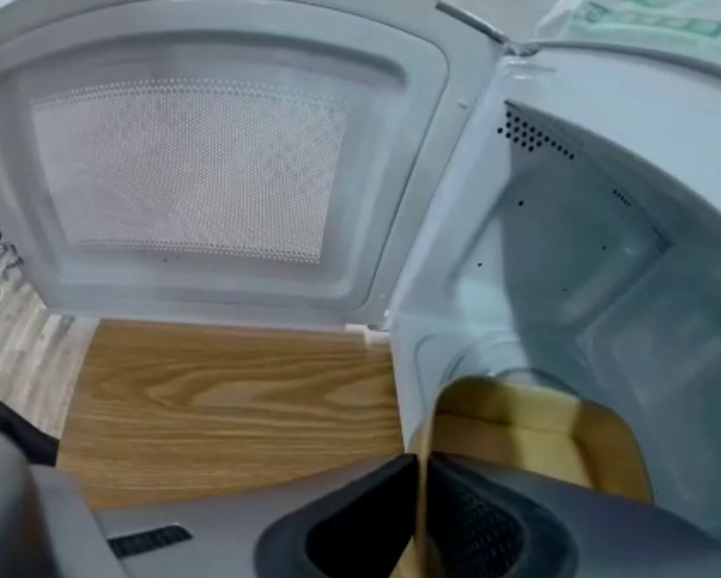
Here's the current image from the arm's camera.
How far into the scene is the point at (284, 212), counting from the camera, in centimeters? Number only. 16.5
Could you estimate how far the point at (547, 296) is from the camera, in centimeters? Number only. 21.6
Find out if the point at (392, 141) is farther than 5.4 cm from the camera Yep.
